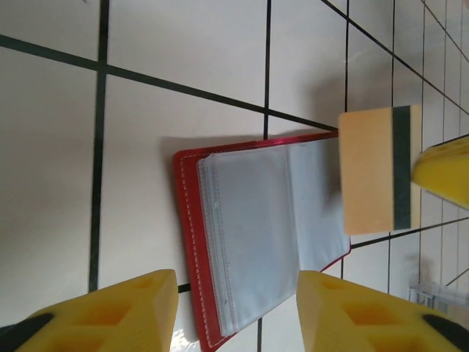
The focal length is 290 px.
> how far left or right do the fingers have to go to be in line with the credit card at (370, 169)
3.6in to the right
> tcp to the credit card at (370, 169) along the approach axis, how far
4.3in
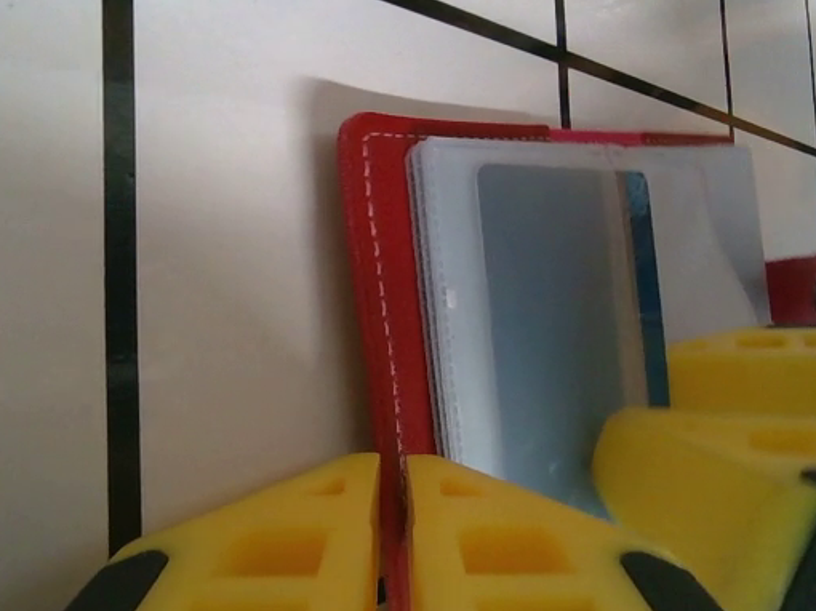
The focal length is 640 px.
> tcp to the red card holder at (368, 282) along the approach axis, how far
0.5in
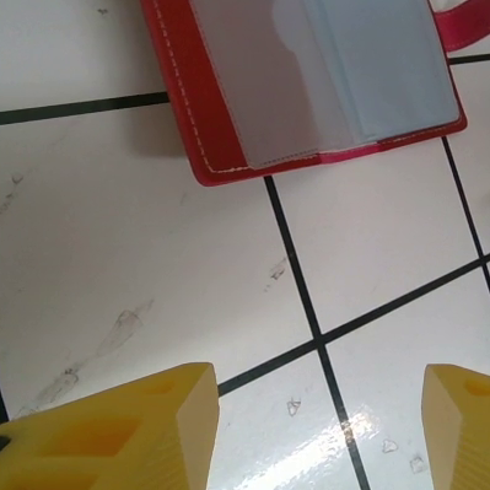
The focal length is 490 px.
> tcp to the card holder at (305, 35) along the approach axis, how far
5.2in
